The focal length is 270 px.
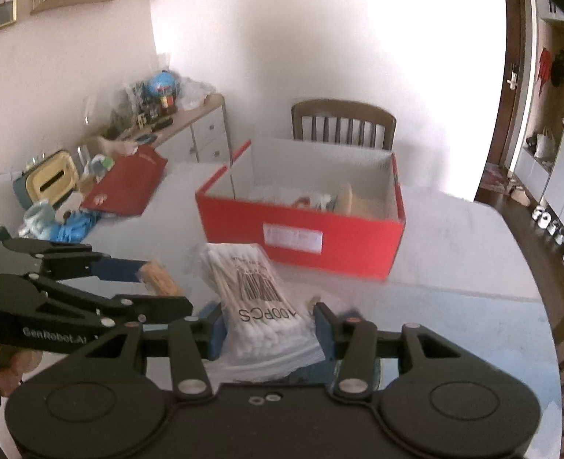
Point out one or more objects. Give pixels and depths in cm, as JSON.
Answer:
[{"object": "blue-and-white patterned mat", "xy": [463, 323], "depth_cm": 29.6}, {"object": "red folder", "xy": [129, 180], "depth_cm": 56.5}]

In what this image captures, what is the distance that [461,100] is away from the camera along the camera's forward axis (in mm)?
885

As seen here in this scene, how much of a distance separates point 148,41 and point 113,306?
4.644 ft

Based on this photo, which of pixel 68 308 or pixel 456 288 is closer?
pixel 68 308

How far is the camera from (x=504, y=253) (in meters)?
0.384

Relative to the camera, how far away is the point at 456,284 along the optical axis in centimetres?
34.8

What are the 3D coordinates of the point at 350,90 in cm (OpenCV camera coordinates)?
(29.2, -58.9, 102.8)

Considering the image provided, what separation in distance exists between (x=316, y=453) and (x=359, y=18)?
120.8cm

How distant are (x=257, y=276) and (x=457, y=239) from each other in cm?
43.3

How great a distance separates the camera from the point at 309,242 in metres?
0.355

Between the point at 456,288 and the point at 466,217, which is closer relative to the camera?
the point at 456,288

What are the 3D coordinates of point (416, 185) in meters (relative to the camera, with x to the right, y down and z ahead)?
(0.655, -0.222, 1.209)

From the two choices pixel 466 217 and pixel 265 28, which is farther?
pixel 265 28

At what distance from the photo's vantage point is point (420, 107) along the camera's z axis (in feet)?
3.199

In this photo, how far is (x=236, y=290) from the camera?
0.427ft

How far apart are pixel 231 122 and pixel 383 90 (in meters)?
0.731

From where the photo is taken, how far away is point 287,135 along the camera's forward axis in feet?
4.071

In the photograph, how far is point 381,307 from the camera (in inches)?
13.09
